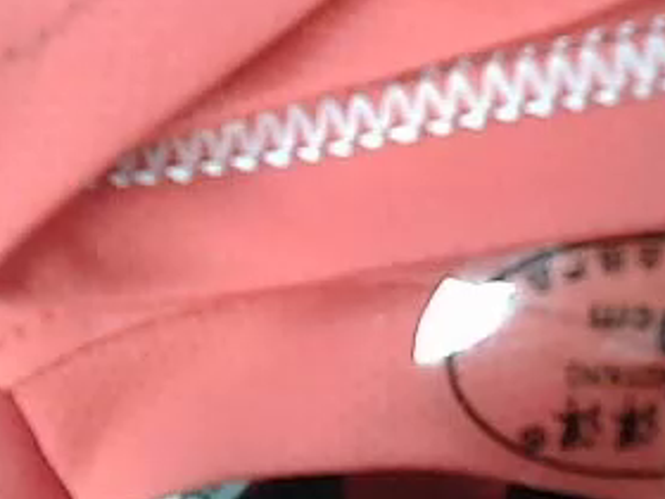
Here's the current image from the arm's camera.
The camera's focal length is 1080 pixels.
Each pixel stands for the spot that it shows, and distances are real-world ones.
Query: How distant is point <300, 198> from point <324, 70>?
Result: 1.2cm
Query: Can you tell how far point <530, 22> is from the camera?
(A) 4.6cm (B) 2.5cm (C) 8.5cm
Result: (C)
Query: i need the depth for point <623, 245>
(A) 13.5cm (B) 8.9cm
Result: (B)
